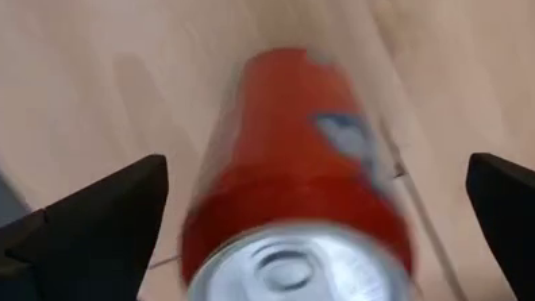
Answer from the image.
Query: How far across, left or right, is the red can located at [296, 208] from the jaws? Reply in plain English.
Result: Roughly 0.7 centimetres to the left for the red can located at [296, 208].
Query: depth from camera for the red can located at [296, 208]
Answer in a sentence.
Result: The red can located at [296, 208] sits about 9.2 centimetres away.
